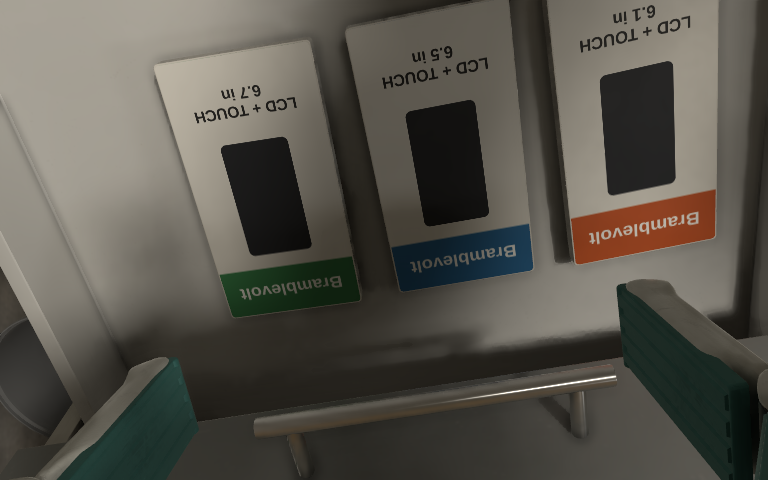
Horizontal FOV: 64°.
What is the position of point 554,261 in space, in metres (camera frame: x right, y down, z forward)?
(0.131, 0.017, 0.472)

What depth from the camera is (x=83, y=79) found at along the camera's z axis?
411 mm

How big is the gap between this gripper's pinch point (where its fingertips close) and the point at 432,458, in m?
0.207

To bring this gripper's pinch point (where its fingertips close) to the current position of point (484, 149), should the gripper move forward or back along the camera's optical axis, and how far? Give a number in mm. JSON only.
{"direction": "forward", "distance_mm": 237}

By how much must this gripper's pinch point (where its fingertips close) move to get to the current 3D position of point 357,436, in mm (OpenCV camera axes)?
(-20, 86, 213)

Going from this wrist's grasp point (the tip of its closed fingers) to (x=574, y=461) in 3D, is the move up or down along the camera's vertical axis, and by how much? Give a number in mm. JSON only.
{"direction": "down", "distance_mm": 84}

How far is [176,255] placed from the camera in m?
0.469

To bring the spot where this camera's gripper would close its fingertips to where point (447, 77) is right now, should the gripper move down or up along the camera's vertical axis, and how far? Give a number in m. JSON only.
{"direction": "up", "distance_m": 0.138}

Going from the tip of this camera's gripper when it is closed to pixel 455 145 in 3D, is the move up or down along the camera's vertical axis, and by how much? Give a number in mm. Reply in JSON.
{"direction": "up", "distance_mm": 98}

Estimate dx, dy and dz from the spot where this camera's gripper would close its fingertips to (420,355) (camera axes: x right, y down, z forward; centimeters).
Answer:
(2.7, 6.0, 34.2)

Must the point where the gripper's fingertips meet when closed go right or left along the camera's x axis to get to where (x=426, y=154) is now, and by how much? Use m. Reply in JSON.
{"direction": "right", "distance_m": 0.024}

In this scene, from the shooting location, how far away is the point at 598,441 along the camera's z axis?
1.121 ft

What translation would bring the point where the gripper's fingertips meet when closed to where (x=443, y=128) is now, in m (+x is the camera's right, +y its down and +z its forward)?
(0.035, -0.108, 0.230)

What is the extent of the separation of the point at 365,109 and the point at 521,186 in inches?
4.63

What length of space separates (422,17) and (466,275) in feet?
0.596

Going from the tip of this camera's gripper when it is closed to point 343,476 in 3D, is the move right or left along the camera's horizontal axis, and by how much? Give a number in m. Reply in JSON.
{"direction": "left", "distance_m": 0.027}

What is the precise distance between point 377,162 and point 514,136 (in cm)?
9.1

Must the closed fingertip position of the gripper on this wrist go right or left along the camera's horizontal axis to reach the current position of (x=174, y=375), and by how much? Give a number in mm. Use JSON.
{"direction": "left", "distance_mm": 63}

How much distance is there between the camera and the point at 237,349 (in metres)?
0.508

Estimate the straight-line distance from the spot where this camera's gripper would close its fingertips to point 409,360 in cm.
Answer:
35.1
